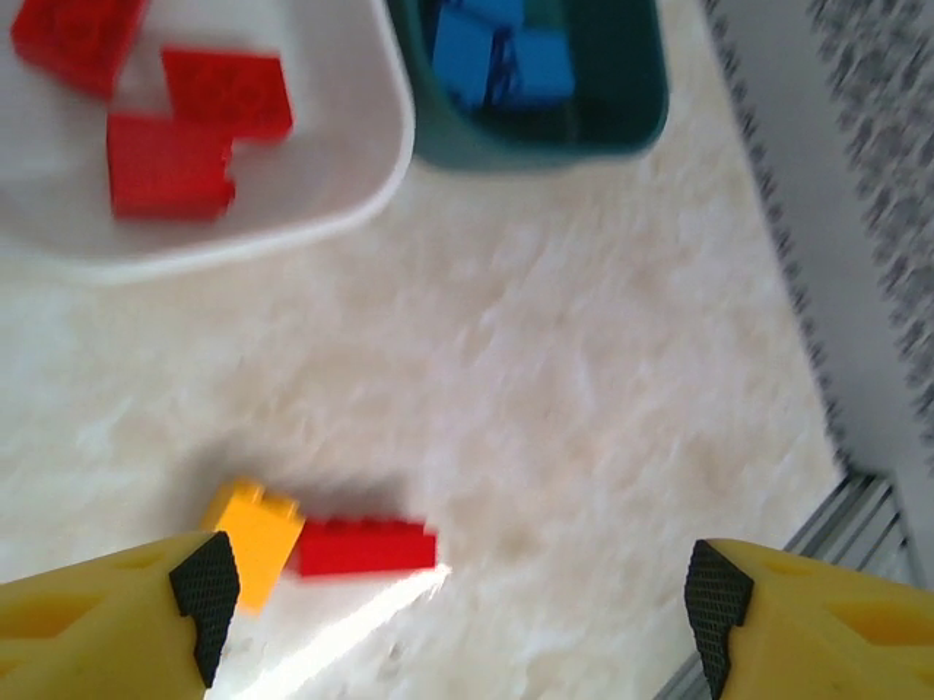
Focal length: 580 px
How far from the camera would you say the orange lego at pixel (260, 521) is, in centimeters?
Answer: about 22.5 centimeters
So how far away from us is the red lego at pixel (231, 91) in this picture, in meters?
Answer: about 0.235 meters
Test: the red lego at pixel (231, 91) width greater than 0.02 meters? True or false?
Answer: true
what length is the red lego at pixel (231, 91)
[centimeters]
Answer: about 4.7 centimeters
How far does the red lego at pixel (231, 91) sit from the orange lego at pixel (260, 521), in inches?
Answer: about 6.9 inches
